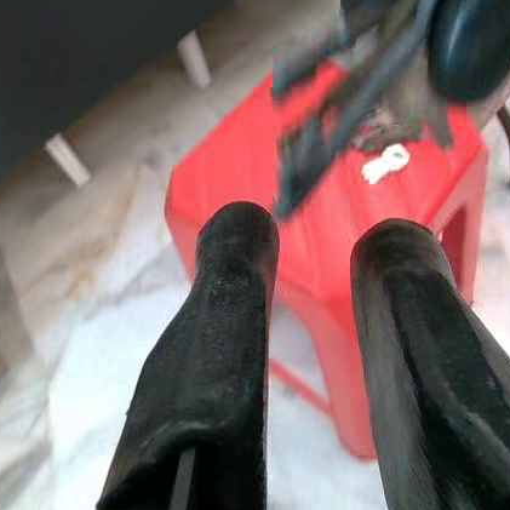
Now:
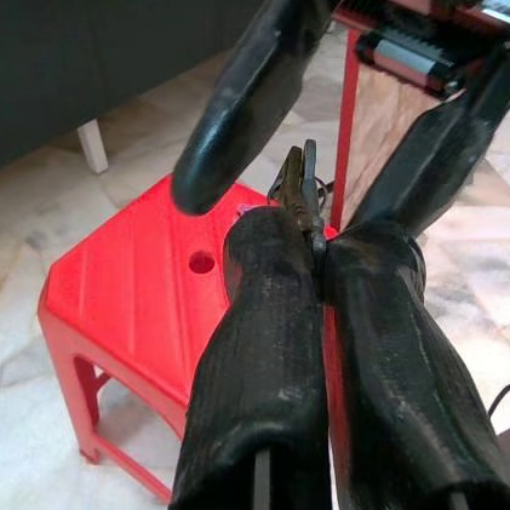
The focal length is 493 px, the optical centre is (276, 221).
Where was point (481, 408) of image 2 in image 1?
on the gripper
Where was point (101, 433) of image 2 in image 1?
hidden
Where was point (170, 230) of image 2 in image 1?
[281, 127]
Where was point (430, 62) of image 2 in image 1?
moved
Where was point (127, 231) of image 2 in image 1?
[239, 132]
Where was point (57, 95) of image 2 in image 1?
[155, 9]
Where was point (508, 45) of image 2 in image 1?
moved
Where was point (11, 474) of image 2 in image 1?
hidden
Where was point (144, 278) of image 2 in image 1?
[260, 176]
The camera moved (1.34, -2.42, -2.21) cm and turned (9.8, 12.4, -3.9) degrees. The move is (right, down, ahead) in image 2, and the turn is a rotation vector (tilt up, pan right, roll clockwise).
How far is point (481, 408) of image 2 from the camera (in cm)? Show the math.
Match in image 1: it moves with the camera, so can't triangulate
Depth ~ 6.1 cm
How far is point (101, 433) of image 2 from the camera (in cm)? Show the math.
Match in image 1: hidden, so can't triangulate
Depth ~ 82.6 cm
